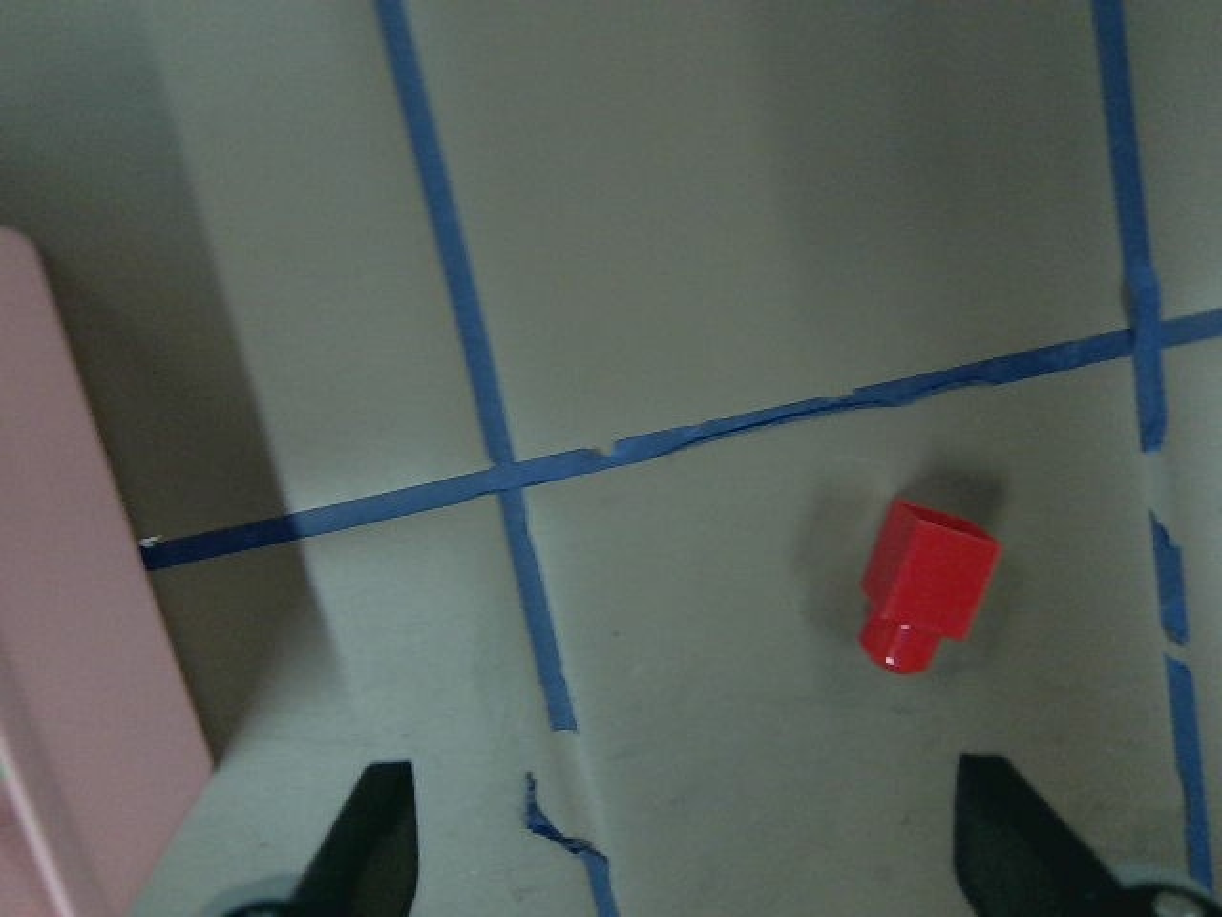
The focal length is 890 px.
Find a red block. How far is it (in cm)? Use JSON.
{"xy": [930, 564], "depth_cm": 30.1}
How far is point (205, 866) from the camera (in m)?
0.363
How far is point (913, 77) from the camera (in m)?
0.301
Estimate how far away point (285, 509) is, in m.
0.333
